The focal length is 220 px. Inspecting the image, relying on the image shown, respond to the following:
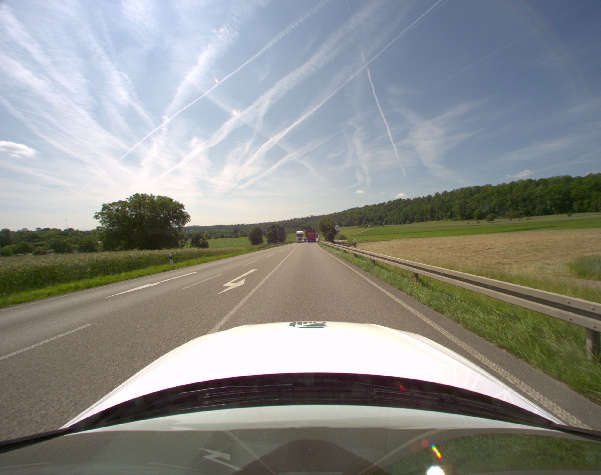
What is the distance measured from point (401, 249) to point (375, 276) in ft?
174

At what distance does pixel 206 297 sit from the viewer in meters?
5.93

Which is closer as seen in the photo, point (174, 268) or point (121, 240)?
point (174, 268)

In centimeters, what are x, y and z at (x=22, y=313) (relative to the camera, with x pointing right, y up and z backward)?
(-665, -179, -530)

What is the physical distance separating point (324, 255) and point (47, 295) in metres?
14.7

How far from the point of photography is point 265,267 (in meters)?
11.4

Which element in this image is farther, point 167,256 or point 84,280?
point 167,256

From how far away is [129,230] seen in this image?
170 feet

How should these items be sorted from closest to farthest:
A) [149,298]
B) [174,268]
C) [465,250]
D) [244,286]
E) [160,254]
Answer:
[149,298], [244,286], [174,268], [160,254], [465,250]

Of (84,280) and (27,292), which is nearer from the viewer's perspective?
(27,292)

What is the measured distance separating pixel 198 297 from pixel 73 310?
8.70ft

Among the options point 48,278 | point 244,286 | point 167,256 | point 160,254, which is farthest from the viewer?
point 167,256

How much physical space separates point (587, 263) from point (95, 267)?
2874cm

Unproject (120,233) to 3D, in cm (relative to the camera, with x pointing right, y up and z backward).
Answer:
(-4287, 62, -5241)

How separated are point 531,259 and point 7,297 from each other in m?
38.7

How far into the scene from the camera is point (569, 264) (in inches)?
610

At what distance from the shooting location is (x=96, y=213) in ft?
169

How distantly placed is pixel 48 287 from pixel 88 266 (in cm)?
278

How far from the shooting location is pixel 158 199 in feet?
167

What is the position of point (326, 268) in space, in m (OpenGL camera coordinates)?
(1.04, -1.53, -10.75)

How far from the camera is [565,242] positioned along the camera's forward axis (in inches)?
1575

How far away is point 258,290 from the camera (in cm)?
641

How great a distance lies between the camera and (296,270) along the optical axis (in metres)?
10.4
